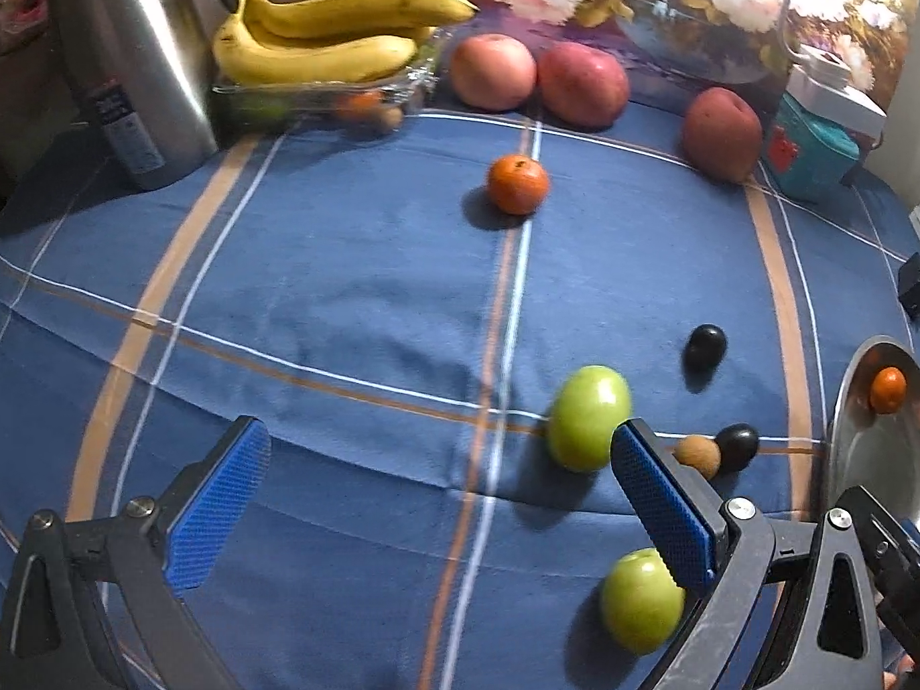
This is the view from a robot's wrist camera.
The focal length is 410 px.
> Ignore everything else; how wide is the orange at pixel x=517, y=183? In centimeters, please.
4.0 centimeters
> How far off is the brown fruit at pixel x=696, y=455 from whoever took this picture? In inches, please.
6.4 inches
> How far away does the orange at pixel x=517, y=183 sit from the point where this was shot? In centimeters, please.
24.2 centimeters
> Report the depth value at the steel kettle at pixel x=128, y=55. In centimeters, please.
19.4 centimeters
